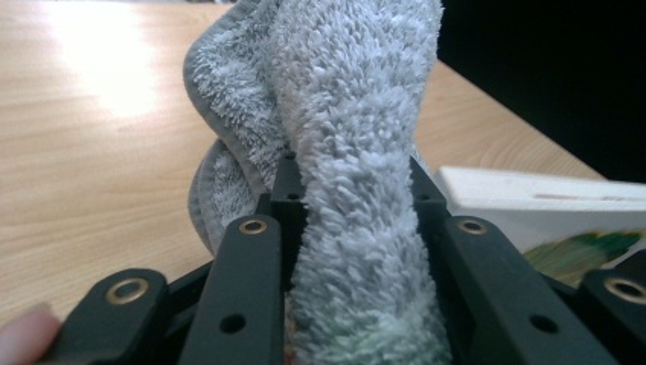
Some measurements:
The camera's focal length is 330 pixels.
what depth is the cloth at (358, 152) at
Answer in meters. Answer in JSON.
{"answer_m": 0.079}
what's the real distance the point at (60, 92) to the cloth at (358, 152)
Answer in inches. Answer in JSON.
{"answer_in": 11.0}
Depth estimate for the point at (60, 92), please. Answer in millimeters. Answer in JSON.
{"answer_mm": 251}
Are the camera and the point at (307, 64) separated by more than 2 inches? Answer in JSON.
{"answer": true}
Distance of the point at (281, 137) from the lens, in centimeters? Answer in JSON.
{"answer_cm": 11.2}
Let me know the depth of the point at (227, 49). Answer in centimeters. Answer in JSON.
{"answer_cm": 11.7}
